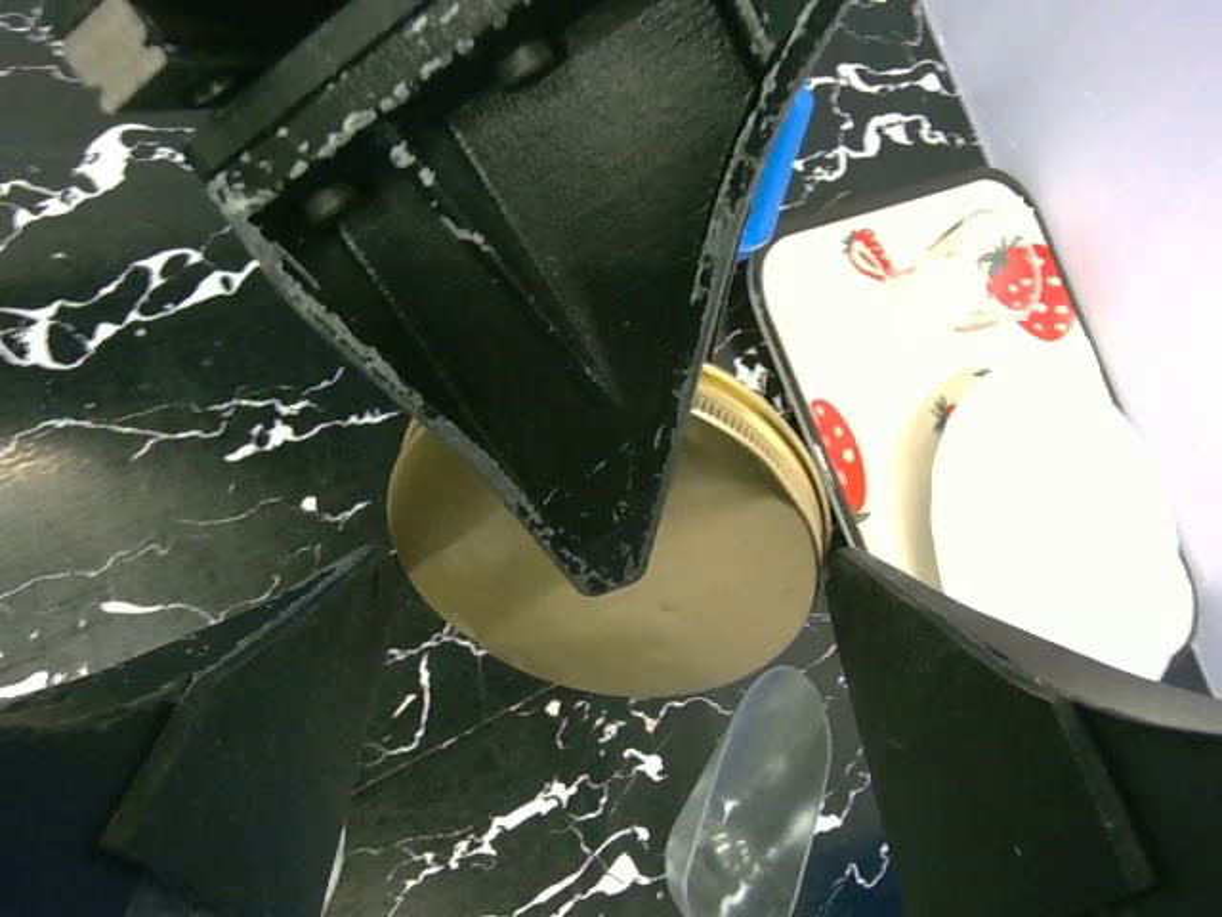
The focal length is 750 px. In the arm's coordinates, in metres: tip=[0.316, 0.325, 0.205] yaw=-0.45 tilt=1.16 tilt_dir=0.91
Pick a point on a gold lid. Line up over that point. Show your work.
Gold lid: at (722, 597)
Spot straight below the gripper: (609, 564)
Gap right in the picture ≈ 0.016 m
Gap up in the picture ≈ -0.008 m
Picture right, in the arm's axes = (cos(yaw), sin(yaw)) = (cos(-0.45), sin(-0.45)) = (0.900, -0.435)
Picture up, in the arm's axes = (-sin(yaw), cos(yaw)) = (0.435, 0.900)
Move = gap right × picture right + gap up × picture up = 0.016 × (0.900, -0.435) + (-0.008) × (0.435, 0.900) = (0.011, -0.014) m
Target = tip + move = (0.316, 0.325) + (0.011, -0.014) = (0.327, 0.311) m
Distance to move = √(0.011² + (-0.014)²) = 0.018 m
Already lined up (within 0.02 m)? 0.018 < 0.02, so yes
